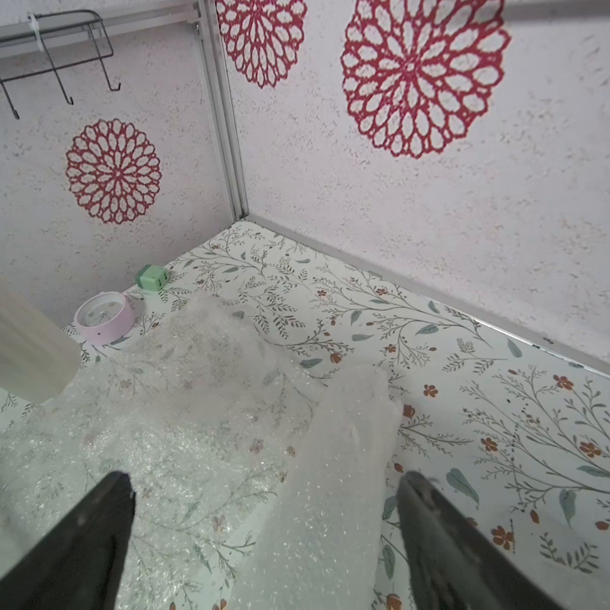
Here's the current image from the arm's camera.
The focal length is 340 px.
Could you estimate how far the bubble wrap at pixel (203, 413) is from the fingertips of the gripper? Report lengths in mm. 351 mm.
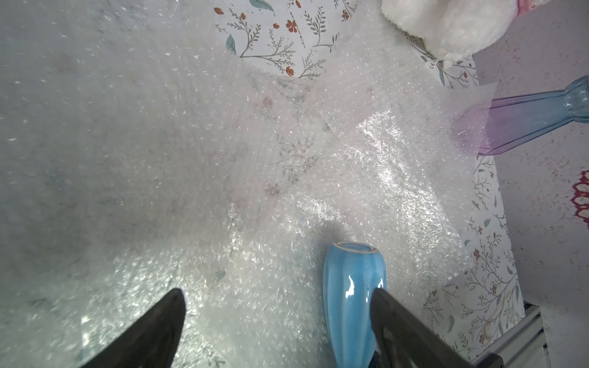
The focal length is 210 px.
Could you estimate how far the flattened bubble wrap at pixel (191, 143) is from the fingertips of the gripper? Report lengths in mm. 151 mm.
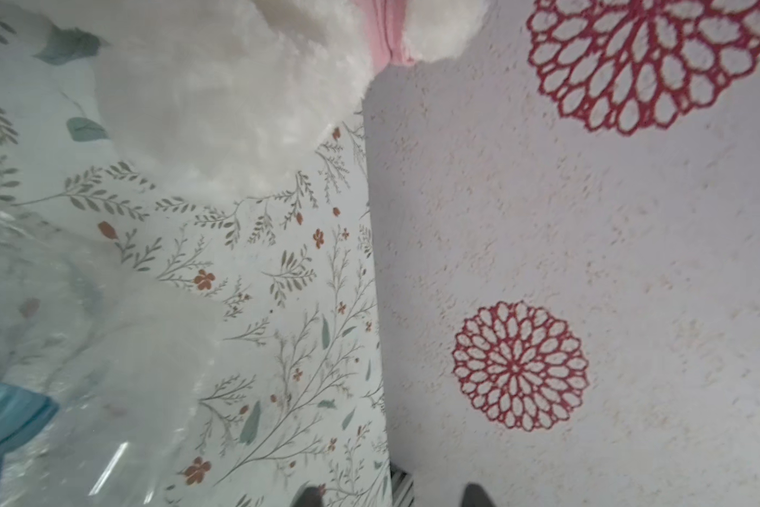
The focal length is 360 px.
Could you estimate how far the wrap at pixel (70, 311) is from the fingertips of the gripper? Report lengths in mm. 192 mm.
